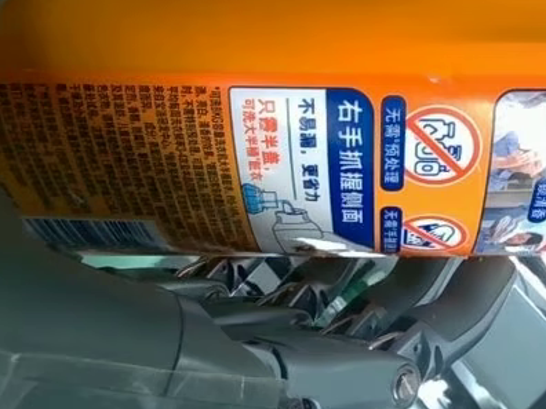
What depth would a depth sensor at the camera report for the surface at (487, 30) (centimetres)? Answer: About 10 cm.
How far are the surface at (291, 61) and the surface at (415, 55) from each other (centimetres)? Answer: About 2 cm.
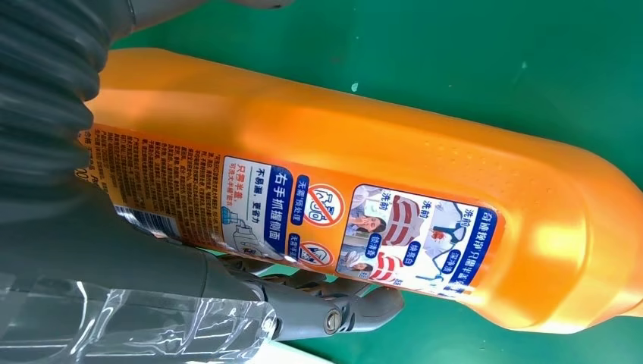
What depth would a depth sensor at the camera report for the surface at (297, 126) (centimetres)? Answer: About 13 cm.
